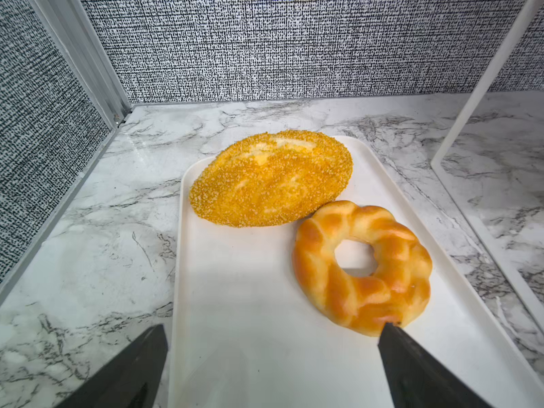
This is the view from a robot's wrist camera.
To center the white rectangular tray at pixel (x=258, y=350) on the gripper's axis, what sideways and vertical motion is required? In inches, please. left 0.3in, down 2.5in
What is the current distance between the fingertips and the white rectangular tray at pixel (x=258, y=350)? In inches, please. approximately 2.9in
